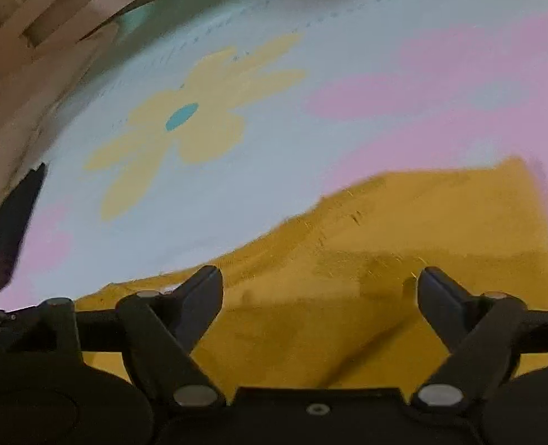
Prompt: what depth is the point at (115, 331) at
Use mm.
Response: 91

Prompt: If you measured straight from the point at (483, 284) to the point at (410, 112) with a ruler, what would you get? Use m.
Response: 0.146

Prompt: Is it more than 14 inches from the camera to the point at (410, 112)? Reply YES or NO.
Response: NO

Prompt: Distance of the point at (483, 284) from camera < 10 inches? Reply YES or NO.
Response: YES

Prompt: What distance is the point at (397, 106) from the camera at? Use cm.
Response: 28.2

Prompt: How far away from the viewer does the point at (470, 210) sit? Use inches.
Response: 7.7

